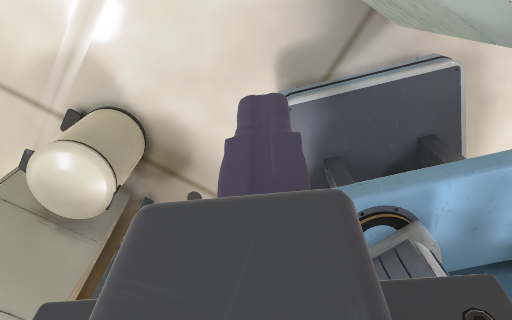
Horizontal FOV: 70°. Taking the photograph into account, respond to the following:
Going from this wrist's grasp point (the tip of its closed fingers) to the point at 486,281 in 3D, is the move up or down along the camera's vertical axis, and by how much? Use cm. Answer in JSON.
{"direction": "down", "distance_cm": 4.3}

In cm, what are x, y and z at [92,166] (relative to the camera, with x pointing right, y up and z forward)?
(-45.2, -1.8, 100.7)

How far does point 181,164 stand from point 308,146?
0.531m

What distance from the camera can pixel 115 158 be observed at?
3.563 feet

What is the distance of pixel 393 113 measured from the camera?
3.661 ft

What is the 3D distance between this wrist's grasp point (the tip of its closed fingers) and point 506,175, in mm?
472

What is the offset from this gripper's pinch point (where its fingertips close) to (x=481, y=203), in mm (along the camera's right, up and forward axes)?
(314, -84, 346)

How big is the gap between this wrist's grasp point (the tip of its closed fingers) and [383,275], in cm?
33.2

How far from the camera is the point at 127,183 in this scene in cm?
145.1

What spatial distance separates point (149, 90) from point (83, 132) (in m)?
0.307

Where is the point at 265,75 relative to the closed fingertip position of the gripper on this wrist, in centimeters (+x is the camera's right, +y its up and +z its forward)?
(3.0, 27.5, 111.6)

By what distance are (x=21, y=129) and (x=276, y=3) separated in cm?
103.3

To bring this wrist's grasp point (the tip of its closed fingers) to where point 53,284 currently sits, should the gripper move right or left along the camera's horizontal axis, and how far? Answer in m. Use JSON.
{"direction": "left", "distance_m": 0.539}

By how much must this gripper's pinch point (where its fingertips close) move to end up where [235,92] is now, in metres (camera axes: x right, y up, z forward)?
(-0.077, 0.220, 1.140)

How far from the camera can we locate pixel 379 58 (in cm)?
126.4

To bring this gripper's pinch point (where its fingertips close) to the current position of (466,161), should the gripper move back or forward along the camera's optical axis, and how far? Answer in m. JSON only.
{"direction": "forward", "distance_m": 0.358}

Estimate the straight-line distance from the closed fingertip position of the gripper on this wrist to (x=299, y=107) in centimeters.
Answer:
95.6

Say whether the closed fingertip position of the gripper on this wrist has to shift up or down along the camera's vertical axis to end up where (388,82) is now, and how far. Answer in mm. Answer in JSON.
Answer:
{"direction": "up", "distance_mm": 207}

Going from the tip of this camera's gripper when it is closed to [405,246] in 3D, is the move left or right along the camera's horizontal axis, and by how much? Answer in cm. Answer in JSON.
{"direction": "right", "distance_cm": 17.5}

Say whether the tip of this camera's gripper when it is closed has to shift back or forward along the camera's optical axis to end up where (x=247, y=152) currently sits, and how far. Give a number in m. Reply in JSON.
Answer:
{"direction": "back", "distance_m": 0.046}
